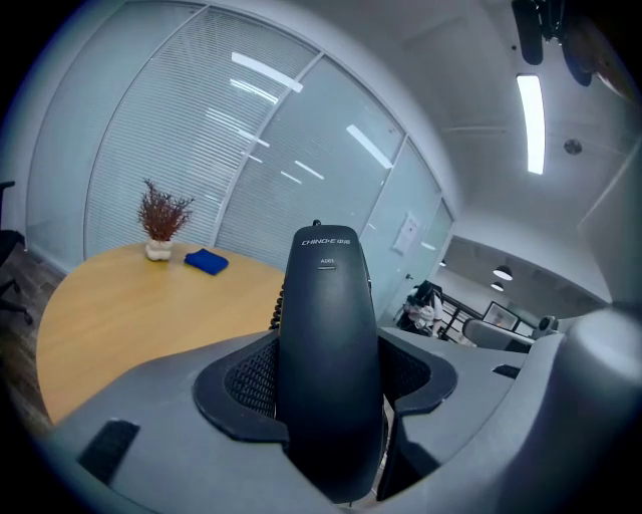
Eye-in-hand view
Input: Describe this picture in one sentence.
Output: A gripper holds up a black telephone handset in an office, with a light wooden table and glass partition walls behind it.
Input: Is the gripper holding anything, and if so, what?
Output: Yes, it appears to be holding a black telephone handset.
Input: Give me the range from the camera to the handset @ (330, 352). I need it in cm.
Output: 7.4 centimetres
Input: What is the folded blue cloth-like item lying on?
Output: The light wooden table.
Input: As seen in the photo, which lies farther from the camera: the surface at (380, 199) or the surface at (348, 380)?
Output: The surface at (380, 199)
